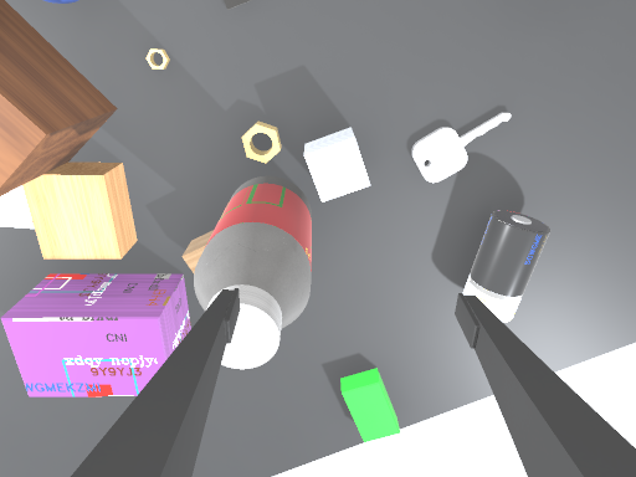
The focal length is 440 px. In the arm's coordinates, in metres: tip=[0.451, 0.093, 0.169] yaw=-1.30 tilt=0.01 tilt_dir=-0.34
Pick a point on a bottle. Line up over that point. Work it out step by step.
Bottle: at (258, 265)
Spot straight below the gripper: (333, 179)
Offset right in the image ≈ -0.032 m
Offset up in the image ≈ -0.015 m
Image right, in the arm's axes = (cos(yaw), sin(yaw)) = (cos(-1.30), sin(-1.30)) = (0.267, -0.964)
Image up, in the arm's axes = (-sin(yaw), cos(yaw)) = (0.964, 0.267)
Move = offset right × image right + offset up × image up = -0.032 × (0.267, -0.964) + (-0.015) × (0.964, 0.267) = (-0.023, 0.027) m
Goal = tip + move = (0.451, 0.093) + (-0.023, 0.027) = (0.428, 0.120) m
Length of the move = √((-0.023)² + 0.027²) = 0.035 m
Lined up before the move (within 0.02 m)? 0.035 ≥ 0.02, so no
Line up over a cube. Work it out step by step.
Cube: at (336, 164)
Spot straight below the gripper: (333, 179)
Offset right in the image ≈ 0.001 m
Offset up in the image ≈ 0.008 m
Image right, in the arm's axes = (cos(yaw), sin(yaw)) = (cos(-1.30), sin(-1.30)) = (0.267, -0.964)
Image up, in the arm's axes = (-sin(yaw), cos(yaw)) = (0.964, 0.267)
Move = offset right × image right + offset up × image up = 0.001 × (0.267, -0.964) + 0.008 × (0.964, 0.267) = (0.008, 0.001) m
Goal = tip + move = (0.451, 0.093) + (0.008, 0.001) = (0.459, 0.094) m
Length of the move = √(0.008² + 0.001²) = 0.008 m
Lined up before the move (within 0.02 m)? 0.008 < 0.02, so yes
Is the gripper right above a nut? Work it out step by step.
Nut: at (257, 153)
Spot straight below the gripper: (333, 179)
Offset right in the image ≈ -0.042 m
Offset up in the image ≈ 0.009 m
Image right, in the arm's axes = (cos(yaw), sin(yaw)) = (cos(-1.30), sin(-1.30)) = (0.267, -0.964)
Image up, in the arm's axes = (-sin(yaw), cos(yaw)) = (0.964, 0.267)
Move = offset right × image right + offset up × image up = -0.042 × (0.267, -0.964) + 0.009 × (0.964, 0.267) = (-0.003, 0.043) m
Goal = tip + move = (0.451, 0.093) + (-0.003, 0.043) = (0.448, 0.136) m
Length of the move = √((-0.003)² + 0.043²) = 0.043 m
Lined up (within 0.02 m)? 0.043 ≥ 0.02, so no
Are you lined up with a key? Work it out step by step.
Key: at (449, 149)
Spot straight below the gripper: (333, 179)
Offset right in the image ≈ 0.067 m
Offset up in the image ≈ 0.012 m
Image right, in the arm's axes = (cos(yaw), sin(yaw)) = (cos(-1.30), sin(-1.30)) = (0.267, -0.964)
Image up, in the arm's axes = (-sin(yaw), cos(yaw)) = (0.964, 0.267)
Move = offset right × image right + offset up × image up = 0.067 × (0.267, -0.964) + 0.012 × (0.964, 0.267) = (0.029, -0.061) m
Goal = tip + move = (0.451, 0.093) + (0.029, -0.061) = (0.480, 0.032) m
Length of the move = √(0.029² + (-0.061)²) = 0.068 m
Lined up (within 0.02 m)? 0.068 ≥ 0.02, so no
